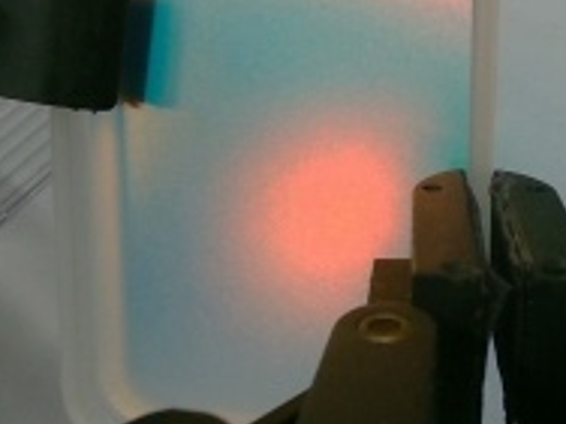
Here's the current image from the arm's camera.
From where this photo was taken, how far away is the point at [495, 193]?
The distance between the lens and the point at [495, 193] is 10.0 cm.
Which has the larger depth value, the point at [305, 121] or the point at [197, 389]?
Between the point at [305, 121] and the point at [197, 389], the object deeper in the scene is the point at [197, 389].
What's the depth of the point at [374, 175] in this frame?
The point at [374, 175] sits 12.6 cm from the camera.
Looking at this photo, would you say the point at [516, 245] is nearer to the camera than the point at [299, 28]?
Yes
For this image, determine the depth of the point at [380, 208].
The point at [380, 208] sits 12.9 cm from the camera.
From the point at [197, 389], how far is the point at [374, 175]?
The vector from the point at [197, 389] to the point at [374, 175] has a length of 6.6 cm.
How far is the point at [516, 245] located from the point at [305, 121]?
The point at [305, 121] lies at a distance from the point at [516, 245] of about 5.6 cm.
